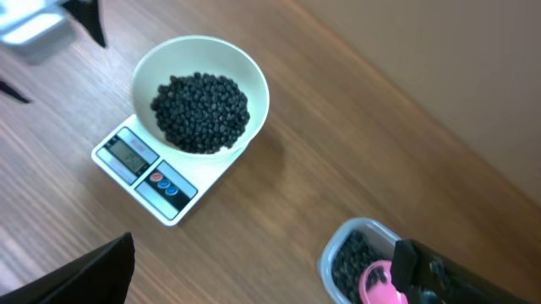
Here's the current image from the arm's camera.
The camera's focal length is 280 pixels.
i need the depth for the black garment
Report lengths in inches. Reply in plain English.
I can't see the black garment here.
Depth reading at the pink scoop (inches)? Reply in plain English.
Around 15.1 in.
